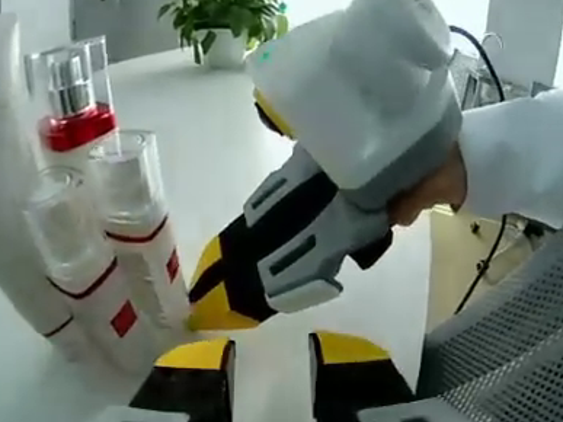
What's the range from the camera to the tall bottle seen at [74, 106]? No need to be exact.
113mm
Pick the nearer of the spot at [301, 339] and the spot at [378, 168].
the spot at [378, 168]
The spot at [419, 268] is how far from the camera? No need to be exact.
233mm
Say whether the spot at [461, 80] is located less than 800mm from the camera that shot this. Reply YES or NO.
NO
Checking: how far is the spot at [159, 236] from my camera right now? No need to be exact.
133mm
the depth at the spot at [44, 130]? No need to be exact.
106mm
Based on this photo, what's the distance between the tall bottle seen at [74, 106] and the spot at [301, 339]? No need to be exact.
180mm
